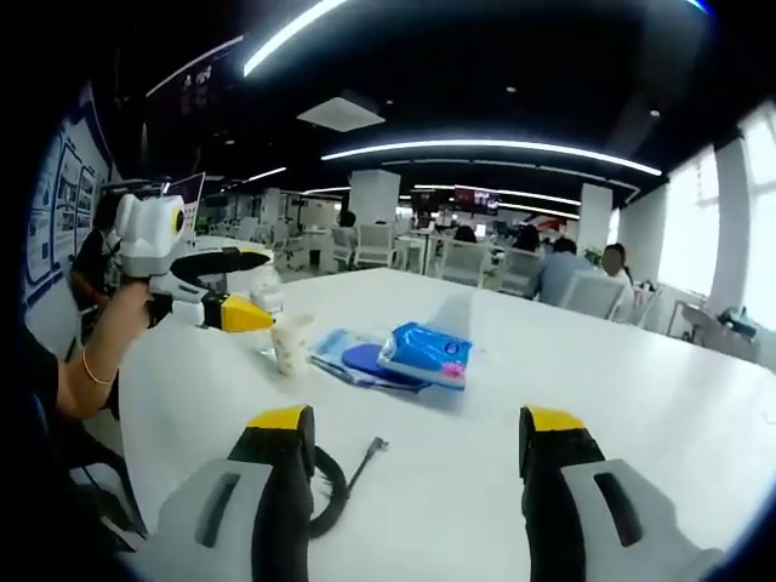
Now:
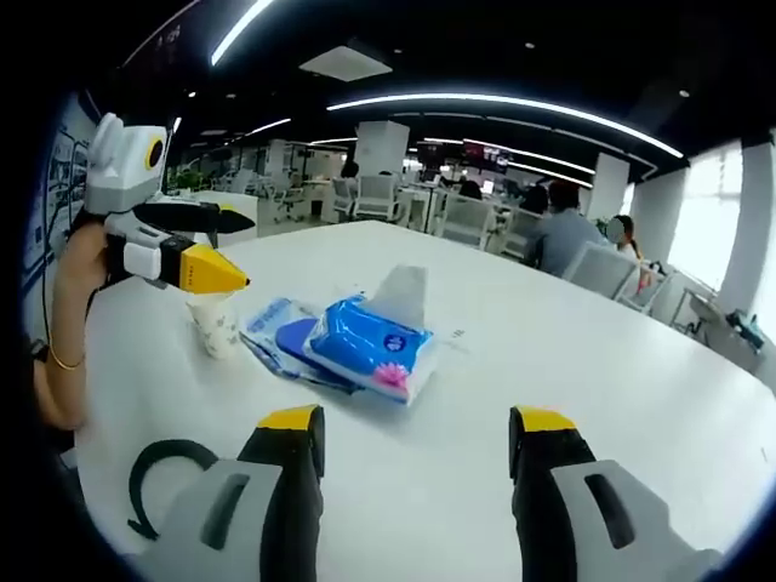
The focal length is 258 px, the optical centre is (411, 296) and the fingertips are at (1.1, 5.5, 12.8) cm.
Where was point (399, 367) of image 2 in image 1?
[458, 364]
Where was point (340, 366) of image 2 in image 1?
[414, 369]
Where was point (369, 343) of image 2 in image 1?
[435, 350]
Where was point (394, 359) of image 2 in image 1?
[453, 359]
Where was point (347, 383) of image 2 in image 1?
[416, 383]
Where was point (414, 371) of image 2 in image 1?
[467, 366]
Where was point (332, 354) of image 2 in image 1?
[409, 360]
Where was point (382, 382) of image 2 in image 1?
[448, 374]
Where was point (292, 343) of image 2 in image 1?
[360, 361]
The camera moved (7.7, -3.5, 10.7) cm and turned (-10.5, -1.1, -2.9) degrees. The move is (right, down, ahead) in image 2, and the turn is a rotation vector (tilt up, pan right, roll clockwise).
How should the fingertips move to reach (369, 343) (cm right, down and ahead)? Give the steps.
Match in image 1: (435, 350)
Lens distortion: small
Corrected for the turn = (435, 350) rotated by (10.5, 1.1, 2.9) degrees = (438, 303)
Parallax in x = 438 - 369 = 69 px
Pixels from centre = 438 - 411 = 27 px
Depth = (focal length * move right - pixels from centre * move ahead) / parallax = (258 * 7.7 - 27 * 10.7) / 69 = (1986.6 - 288.9) / 69 = 1697.7 / 69 = 24.6 cm
Right of the camera ~ -4.1 cm
Down from the camera ~ 4.6 cm
From the fingertips = (right, down, depth) - fingertips = (-4.1, 4.6, 24.6) - (1.1, 5.5, 12.8) = (-5.2, -0.9, 11.8) cm
Would closing now pinch that exact spot? no
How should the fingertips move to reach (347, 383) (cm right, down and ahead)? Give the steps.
Match in image 1: (416, 383)
Lens distortion: small
Corrected for the turn = (416, 383) rotated by (10.5, 1.1, 2.9) degrees = (418, 333)
Parallax in x = 418 - 347 = 71 px
Pixels from centre = 418 - 411 = 7 px
Depth = (focal length * move right - pixels from centre * move ahead) / parallax = (258 * 7.7 - 7 * 10.7) / 71 = (1986.6 - 74.9) / 71 = 1911.7 / 71 = 26.9 cm
Right of the camera ~ -7.1 cm
Down from the camera ~ 9.7 cm
From the fingertips = (right, down, depth) - fingertips = (-7.1, 9.7, 26.9) - (1.1, 5.5, 12.8) = (-8.2, 4.2, 14.1) cm
Would closing now pinch that exact spot? no
